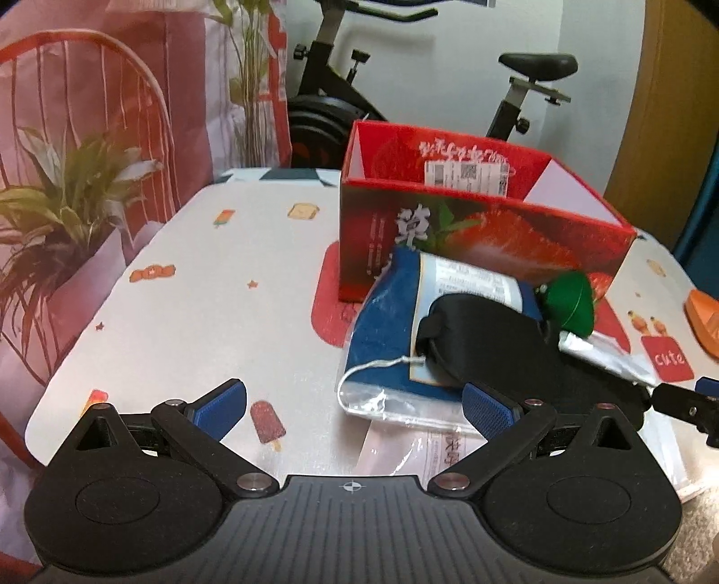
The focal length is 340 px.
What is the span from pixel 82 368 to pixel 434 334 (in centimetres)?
32.4

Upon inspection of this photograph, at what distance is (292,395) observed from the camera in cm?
25.7

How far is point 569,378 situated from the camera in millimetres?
206

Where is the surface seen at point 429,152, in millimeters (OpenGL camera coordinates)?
(107, 212, -433)

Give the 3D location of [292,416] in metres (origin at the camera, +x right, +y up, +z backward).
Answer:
(-0.047, -0.087, -0.244)

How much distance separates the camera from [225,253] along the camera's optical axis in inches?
15.30

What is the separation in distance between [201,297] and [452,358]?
0.868 ft

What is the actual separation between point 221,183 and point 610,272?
0.606m

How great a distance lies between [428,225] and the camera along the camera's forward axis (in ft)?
0.890

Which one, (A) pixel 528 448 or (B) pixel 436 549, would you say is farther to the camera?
(A) pixel 528 448

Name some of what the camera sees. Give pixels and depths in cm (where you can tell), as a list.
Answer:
- red wire chair (90, 112)
- black eye mask (503, 333): 21.3 cm
- open red strawberry box (485, 225): 26.5 cm
- exercise bike (330, 81): 82.9 cm
- green pouch (569, 303): 25.5 cm
- potted plant (59, 198)

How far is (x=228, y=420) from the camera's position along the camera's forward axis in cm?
11.5

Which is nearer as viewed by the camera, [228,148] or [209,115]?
[209,115]

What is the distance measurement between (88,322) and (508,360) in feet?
1.332

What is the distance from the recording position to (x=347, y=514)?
0.051 metres

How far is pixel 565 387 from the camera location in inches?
7.85

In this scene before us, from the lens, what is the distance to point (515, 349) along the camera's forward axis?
20.5 centimetres

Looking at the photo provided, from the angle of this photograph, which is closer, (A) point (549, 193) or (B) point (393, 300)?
(B) point (393, 300)
